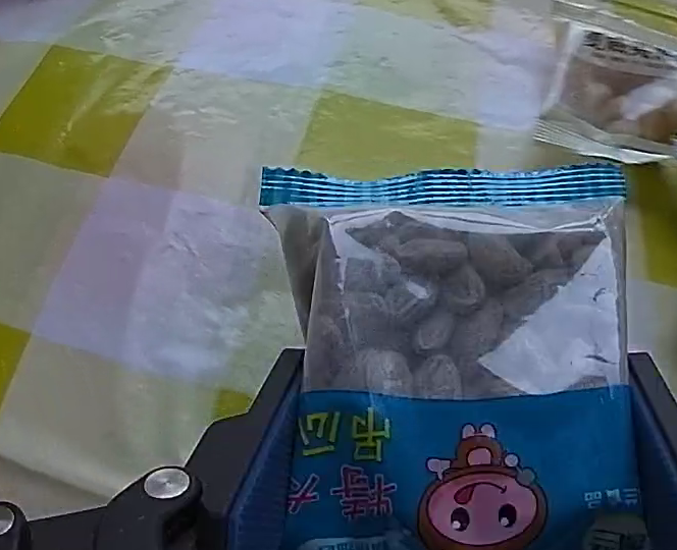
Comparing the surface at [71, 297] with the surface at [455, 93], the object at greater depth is the surface at [455, 93].
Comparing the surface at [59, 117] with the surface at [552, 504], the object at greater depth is the surface at [59, 117].
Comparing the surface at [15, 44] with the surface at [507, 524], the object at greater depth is the surface at [15, 44].
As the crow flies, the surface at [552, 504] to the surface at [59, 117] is 19 centimetres.
